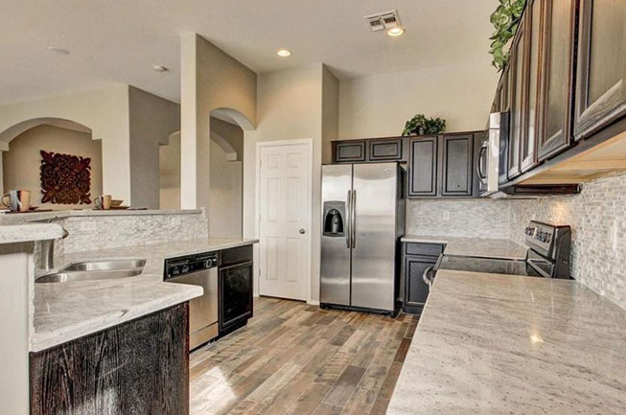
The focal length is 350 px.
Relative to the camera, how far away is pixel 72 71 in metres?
4.64

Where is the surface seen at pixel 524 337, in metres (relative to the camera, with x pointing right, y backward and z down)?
(0.59, -0.98, 0.36)

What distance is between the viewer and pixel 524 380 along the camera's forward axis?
73cm

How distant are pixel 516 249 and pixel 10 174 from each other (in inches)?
328

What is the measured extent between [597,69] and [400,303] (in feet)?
12.4

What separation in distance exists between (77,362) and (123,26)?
364cm

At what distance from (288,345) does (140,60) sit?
3823mm

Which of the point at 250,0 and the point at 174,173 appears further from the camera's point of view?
the point at 174,173

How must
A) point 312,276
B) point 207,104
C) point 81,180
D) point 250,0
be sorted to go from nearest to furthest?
point 250,0 → point 207,104 → point 312,276 → point 81,180

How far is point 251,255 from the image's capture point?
365 centimetres

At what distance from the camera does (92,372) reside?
93cm

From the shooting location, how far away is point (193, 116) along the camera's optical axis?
3.54m

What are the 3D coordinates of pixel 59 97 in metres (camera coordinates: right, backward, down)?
(-4.22, -5.67, -1.83)

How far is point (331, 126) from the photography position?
472cm

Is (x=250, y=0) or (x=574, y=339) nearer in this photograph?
(x=574, y=339)

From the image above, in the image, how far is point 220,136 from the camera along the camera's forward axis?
6423mm

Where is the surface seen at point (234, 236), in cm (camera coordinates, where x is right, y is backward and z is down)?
(-172, -750, 64)

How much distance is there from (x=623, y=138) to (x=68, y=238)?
2.90 metres

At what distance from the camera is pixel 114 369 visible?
987 millimetres

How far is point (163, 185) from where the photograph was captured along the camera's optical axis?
7.58 metres

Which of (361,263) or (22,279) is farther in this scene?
(361,263)

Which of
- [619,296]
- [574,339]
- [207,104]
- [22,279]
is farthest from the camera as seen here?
[207,104]

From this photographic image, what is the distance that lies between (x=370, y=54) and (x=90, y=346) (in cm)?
408
